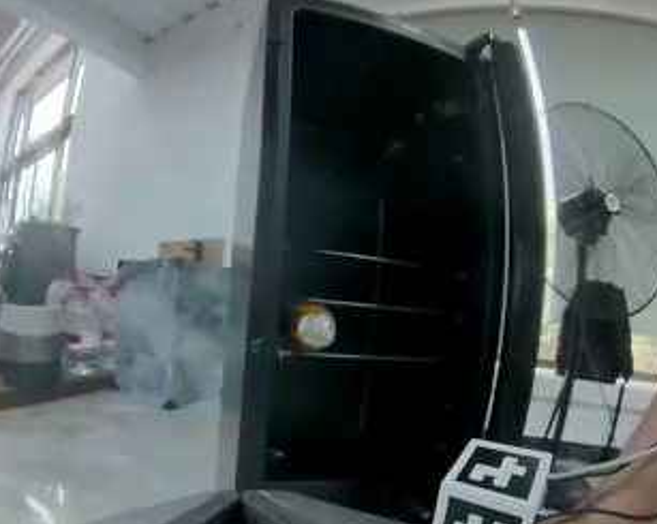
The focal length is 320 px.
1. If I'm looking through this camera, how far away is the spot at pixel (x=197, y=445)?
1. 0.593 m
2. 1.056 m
2. 1.056 m
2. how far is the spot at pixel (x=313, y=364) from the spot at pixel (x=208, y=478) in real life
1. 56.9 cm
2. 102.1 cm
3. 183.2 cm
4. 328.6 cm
1. 56.9 cm
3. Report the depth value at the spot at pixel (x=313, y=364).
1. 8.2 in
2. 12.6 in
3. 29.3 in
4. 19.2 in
3. 29.3 in
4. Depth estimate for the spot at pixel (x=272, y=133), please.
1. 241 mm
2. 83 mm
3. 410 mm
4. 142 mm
3. 410 mm
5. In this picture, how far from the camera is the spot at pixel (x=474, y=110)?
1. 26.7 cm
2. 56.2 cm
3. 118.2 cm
2. 56.2 cm
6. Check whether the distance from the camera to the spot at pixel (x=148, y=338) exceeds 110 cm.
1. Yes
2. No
1. Yes
